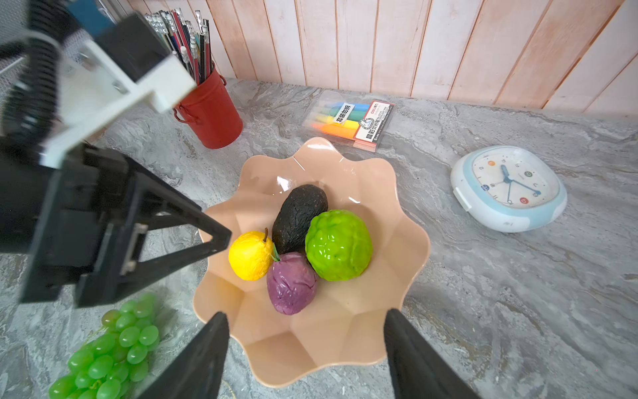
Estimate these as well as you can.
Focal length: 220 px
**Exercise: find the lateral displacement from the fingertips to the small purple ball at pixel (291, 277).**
Around 0.010 metres to the left.

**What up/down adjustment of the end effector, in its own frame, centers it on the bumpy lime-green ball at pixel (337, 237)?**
For the arm to point straight at the bumpy lime-green ball at pixel (337, 237), its up/down shift in the tool frame is 0.045 metres down.

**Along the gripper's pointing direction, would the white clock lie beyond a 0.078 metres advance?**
yep

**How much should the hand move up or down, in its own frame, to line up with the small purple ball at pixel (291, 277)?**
The up/down move of the end effector in its own frame that lines it up with the small purple ball at pixel (291, 277) is 0.081 metres down.

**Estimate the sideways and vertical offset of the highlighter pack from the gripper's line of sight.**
Shift 0.083 metres to the right and 0.025 metres up.

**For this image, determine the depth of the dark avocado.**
0.267 metres from the camera.

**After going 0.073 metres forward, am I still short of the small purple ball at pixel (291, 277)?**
yep

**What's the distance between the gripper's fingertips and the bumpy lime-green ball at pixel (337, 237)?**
That's about 0.130 metres.

